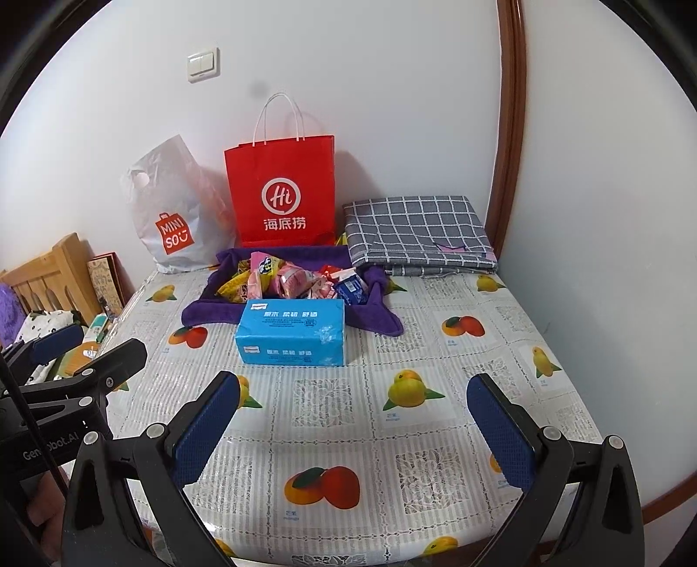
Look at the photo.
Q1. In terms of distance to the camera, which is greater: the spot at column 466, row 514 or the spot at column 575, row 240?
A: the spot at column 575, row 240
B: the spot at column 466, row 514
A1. A

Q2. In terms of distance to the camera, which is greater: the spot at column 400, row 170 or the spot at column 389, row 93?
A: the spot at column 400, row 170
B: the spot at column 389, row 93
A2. A

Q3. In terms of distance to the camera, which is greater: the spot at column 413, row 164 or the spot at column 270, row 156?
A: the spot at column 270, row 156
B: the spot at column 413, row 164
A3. B

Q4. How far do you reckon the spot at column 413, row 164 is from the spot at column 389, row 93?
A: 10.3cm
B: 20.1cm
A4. B

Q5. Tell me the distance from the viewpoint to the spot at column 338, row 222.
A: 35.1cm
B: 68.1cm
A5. B

